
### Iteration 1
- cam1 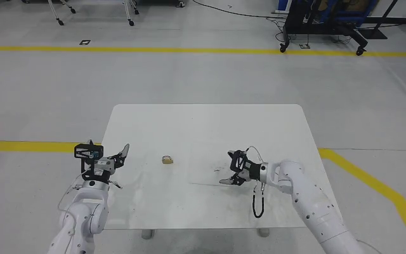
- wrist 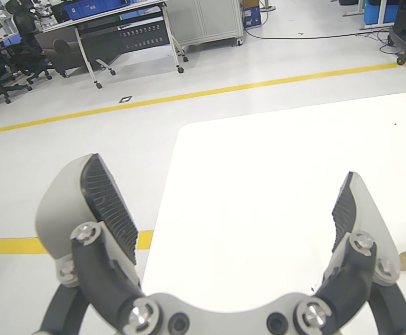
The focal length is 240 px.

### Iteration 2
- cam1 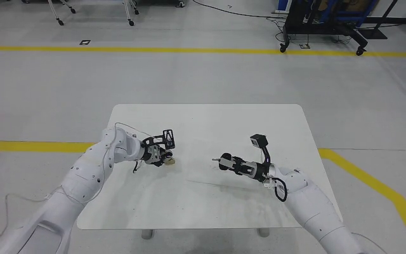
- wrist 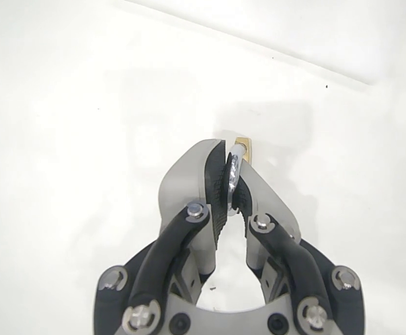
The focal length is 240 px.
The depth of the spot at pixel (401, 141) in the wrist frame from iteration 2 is 0.15 m.
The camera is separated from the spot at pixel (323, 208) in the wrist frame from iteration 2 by 0.17 m.
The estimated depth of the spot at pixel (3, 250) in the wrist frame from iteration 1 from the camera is 1.53 m.
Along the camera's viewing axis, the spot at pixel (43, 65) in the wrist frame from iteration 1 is 4.47 m out.
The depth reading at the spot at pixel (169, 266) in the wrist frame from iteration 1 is 0.31 m.
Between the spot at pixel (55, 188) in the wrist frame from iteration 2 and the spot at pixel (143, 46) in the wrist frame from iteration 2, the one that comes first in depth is the spot at pixel (143, 46) in the wrist frame from iteration 2.
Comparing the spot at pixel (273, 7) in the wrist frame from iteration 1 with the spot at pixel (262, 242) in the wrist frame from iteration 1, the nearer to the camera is the spot at pixel (262, 242) in the wrist frame from iteration 1.
